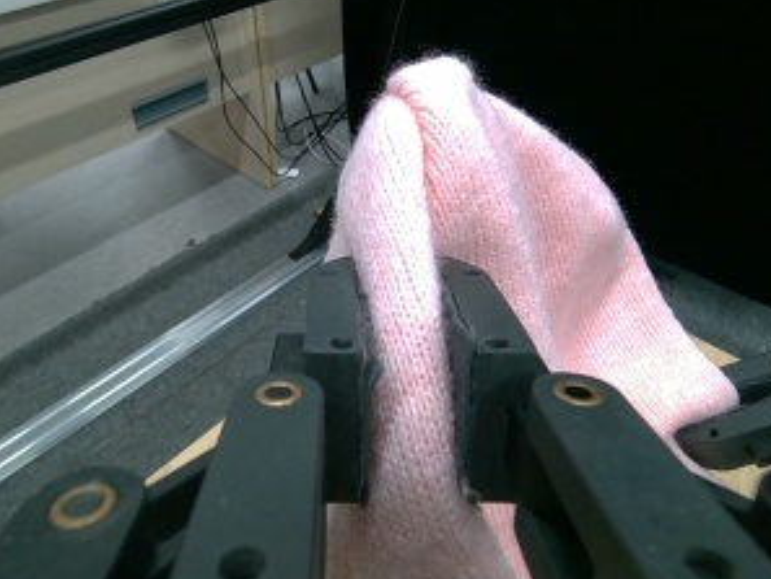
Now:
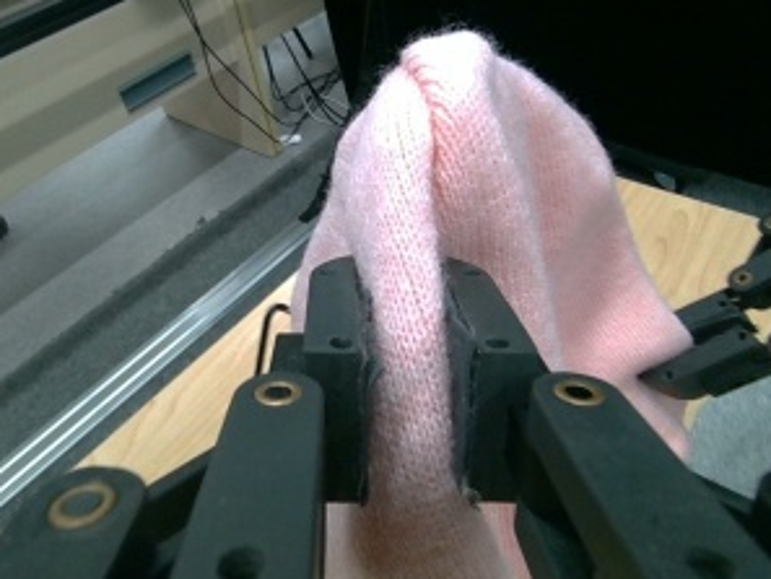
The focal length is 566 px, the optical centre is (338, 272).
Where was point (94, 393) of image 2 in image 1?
[62, 406]
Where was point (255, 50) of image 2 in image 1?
[268, 84]
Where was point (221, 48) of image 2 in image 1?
[237, 78]
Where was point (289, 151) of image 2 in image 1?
[285, 185]
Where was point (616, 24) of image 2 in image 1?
[615, 123]
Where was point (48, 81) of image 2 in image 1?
[64, 90]
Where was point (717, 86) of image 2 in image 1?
[699, 195]
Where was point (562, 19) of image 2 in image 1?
[566, 109]
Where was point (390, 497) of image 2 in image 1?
moved
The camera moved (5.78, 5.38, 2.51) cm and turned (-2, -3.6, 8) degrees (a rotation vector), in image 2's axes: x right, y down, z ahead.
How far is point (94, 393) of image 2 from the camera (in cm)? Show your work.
In image 1: (62, 406)
Lens distortion: small
With the camera's turn undone = (62, 406) rotated by (2, 3.6, -8) degrees = (126, 415)
Parallax in x = 126 - 94 = 32 px
Pixels from centre = 126 - 338 = -212 px
Depth = (focal length * move right - pixels from centre * move ahead) / parallax = (566 * 5.78 - (-212) * 2.51) / 32 = (3271.48 - (-532.12)) / 32 = 3803.6 / 32 = 118.9 cm
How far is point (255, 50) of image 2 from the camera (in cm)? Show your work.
In image 1: (268, 84)
Lens distortion: small
With the camera's turn undone = (268, 84) rotated by (2, 3.6, -8) degrees = (276, 73)
Parallax in y = 73 - 50 = 23 px
Pixels from centre = 73 - 272 = -199 px
Depth = (focal length * move down - pixels from centre * move ahead) / parallax = (566 * 5.38 - (-199) * 2.51) / 23 = (3045.08 - (-499.49)) / 23 = 3544.57 / 23 = 154.1 cm
